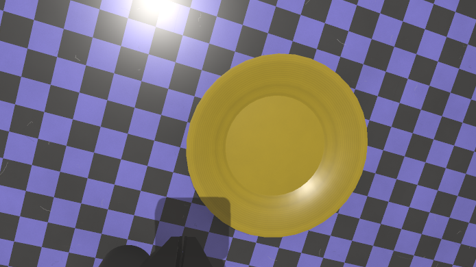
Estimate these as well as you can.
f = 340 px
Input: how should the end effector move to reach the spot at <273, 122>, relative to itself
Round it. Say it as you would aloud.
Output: three inches to the right; one inch up; six inches forward
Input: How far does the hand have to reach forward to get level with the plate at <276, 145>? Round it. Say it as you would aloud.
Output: six inches
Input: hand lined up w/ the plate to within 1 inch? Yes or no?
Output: no
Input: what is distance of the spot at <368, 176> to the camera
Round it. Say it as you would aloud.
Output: thirteen inches
